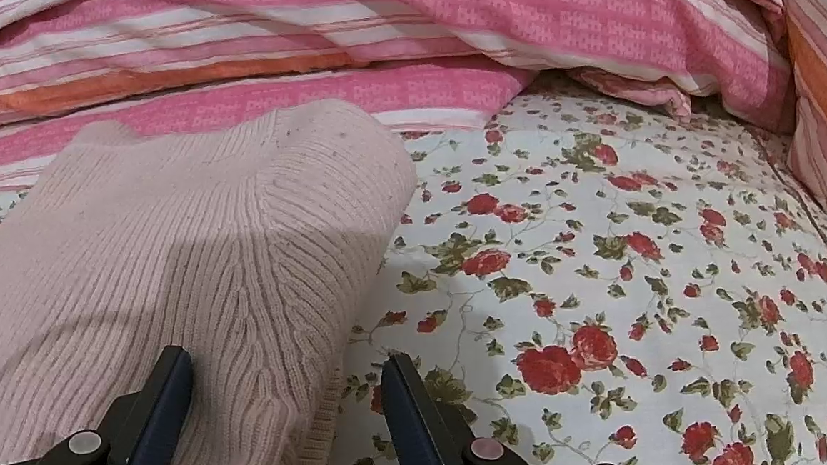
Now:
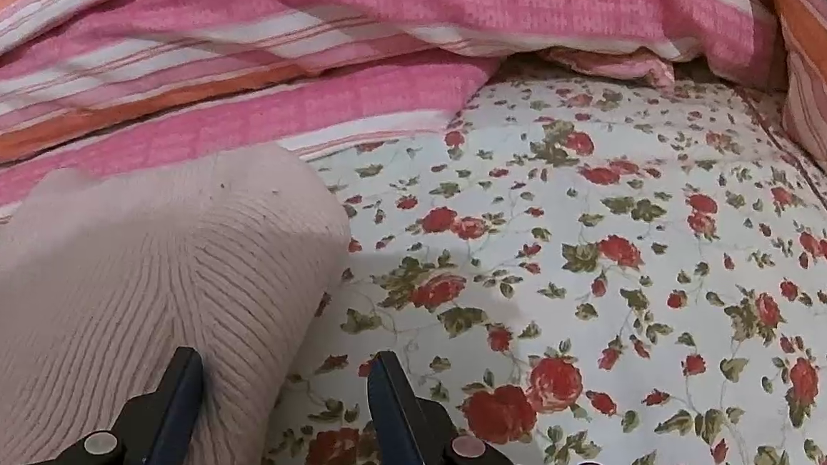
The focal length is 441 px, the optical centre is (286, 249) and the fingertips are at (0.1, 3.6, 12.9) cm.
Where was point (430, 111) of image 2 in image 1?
[471, 111]
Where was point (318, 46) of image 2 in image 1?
[370, 38]
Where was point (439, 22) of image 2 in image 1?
[488, 30]
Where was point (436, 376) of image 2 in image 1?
[491, 333]
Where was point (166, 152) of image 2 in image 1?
[212, 119]
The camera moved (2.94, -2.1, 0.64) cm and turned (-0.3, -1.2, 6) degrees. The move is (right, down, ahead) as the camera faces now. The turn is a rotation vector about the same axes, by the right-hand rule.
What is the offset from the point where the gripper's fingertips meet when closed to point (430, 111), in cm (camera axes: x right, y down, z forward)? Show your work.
Same point in image 1: (471, 111)
Lens distortion: too large to triangulate
Depth ≈ 26.9 cm
Right of the camera ≈ 9.4 cm
Down from the camera ≈ -9.1 cm
From the fingertips = (right, down, depth) - fingertips = (9.4, -9.1, 26.9) - (0.1, 3.6, 12.9) = (9.3, -12.7, 14.0) cm
Between the fingers? no
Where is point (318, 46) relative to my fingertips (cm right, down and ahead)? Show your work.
Same point in image 1: (370, 38)
Lens distortion: too large to triangulate
Depth ≈ 28.7 cm
Right of the camera ≈ 2.2 cm
Down from the camera ≈ -14.3 cm
From the fingertips = (right, down, depth) - fingertips = (2.2, -14.3, 28.7) - (0.1, 3.6, 12.9) = (2.1, -17.9, 15.8) cm
Between the fingers? no
